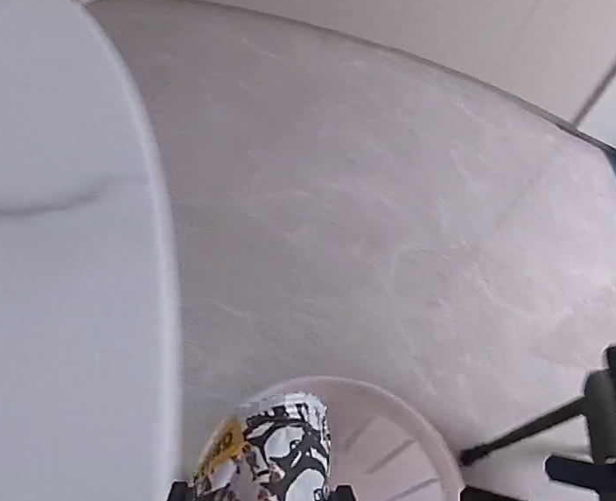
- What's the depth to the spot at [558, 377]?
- About 1.29 m.
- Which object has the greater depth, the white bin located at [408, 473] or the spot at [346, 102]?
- The spot at [346, 102] is further away.
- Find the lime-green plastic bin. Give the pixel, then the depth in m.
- I can't spot any lime-green plastic bin.
